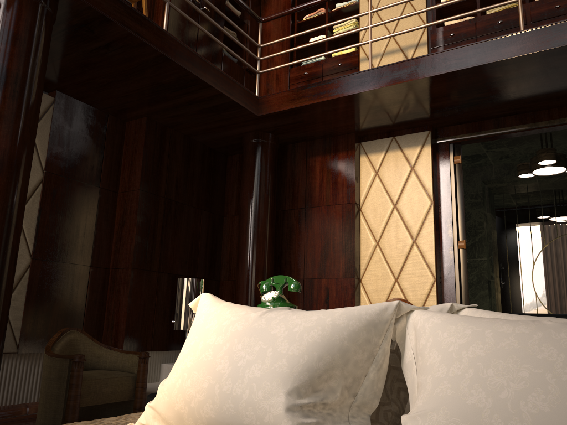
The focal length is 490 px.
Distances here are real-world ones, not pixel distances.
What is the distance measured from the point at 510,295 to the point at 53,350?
14.2ft

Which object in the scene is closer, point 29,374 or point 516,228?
point 29,374

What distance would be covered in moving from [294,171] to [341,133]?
53 centimetres

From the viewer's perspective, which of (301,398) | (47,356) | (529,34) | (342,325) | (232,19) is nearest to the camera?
(301,398)

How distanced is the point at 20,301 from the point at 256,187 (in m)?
1.90

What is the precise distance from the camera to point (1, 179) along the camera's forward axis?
2199mm

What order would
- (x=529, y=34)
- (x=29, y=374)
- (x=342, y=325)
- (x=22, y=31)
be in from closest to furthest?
(x=342, y=325) < (x=22, y=31) < (x=529, y=34) < (x=29, y=374)

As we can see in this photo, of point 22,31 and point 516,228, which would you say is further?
point 516,228

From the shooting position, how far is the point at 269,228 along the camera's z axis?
13.3 feet

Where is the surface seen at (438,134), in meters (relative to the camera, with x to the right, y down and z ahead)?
(1.25, -0.64, 3.98)

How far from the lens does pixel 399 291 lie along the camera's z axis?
3745 mm

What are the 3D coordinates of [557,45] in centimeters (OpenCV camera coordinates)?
(157, -96, 281)

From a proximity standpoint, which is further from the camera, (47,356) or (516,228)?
(516,228)

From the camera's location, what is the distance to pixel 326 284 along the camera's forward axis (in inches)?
156

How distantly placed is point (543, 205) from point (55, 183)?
181 inches

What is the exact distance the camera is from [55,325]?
337cm

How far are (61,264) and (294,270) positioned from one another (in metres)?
1.80

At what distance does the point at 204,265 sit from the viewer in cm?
437

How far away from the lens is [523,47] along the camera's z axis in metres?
2.91

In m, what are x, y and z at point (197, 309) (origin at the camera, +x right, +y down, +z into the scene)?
(-0.20, 0.23, 1.14)

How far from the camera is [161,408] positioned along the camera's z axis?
0.92 metres

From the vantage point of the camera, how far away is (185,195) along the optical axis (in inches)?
167

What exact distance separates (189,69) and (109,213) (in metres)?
1.36
